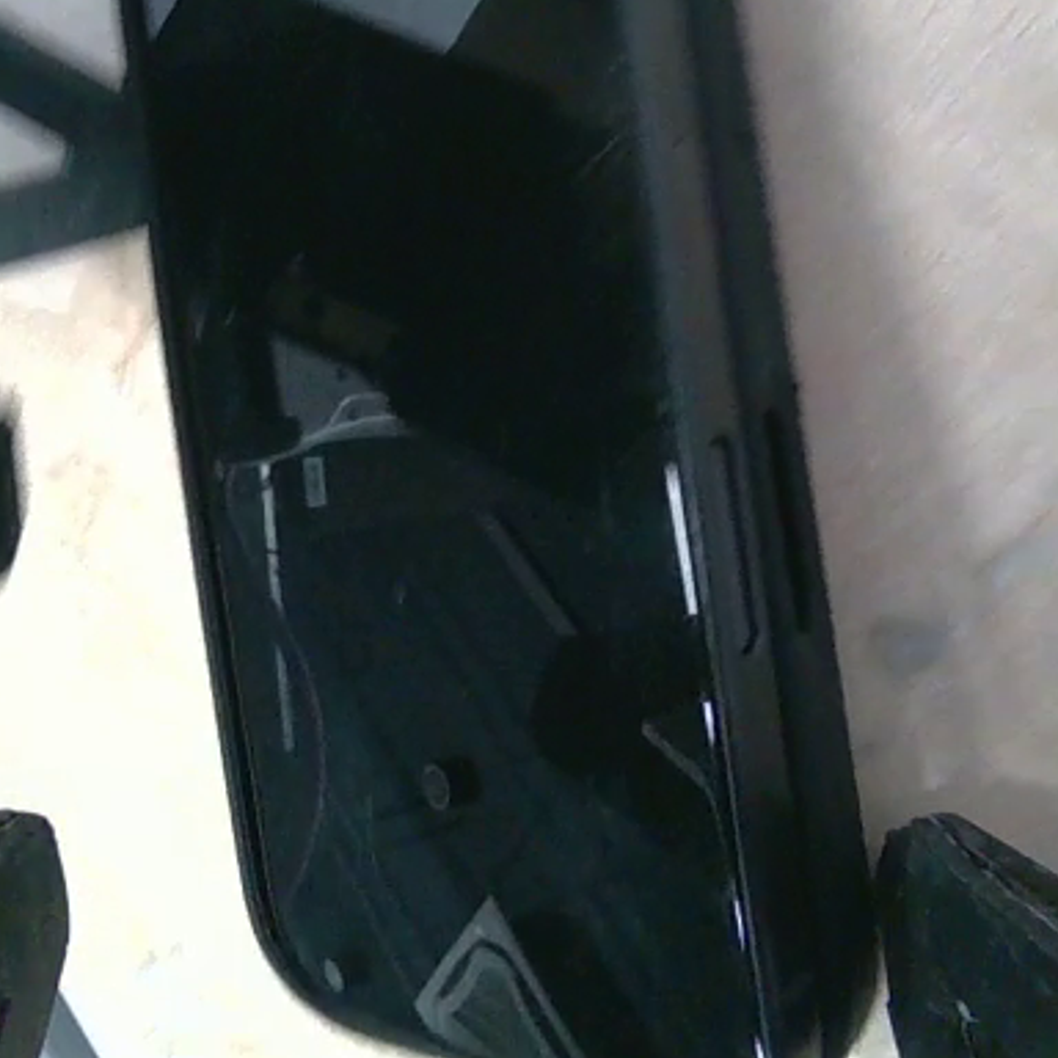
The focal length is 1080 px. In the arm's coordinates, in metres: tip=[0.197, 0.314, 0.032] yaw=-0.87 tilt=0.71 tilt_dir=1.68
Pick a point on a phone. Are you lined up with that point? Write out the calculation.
Phone: pixel (513, 602)
Going straight down, the gripper lands at: (533, 837)
Error right in the picture ≈ -0.002 m
Error up in the picture ≈ 0.023 m
Picture right, in the arm's axes = (cos(yaw), sin(yaw)) = (cos(-0.87), sin(-0.87)) = (0.645, -0.764)
Picture up, in the arm's axes = (-sin(yaw), cos(yaw)) = (0.764, 0.645)
Move = error right × picture right + error up × picture up = -0.002 × (0.645, -0.764) + 0.023 × (0.764, 0.645) = (0.016, 0.016) m
Goal = tip + move = (0.197, 0.314) + (0.016, 0.016) = (0.213, 0.330) m
Distance to move = √(0.016² + 0.016²) = 0.023 m
Lined up (within 0.02 m)? 0.023 ≥ 0.02, so no
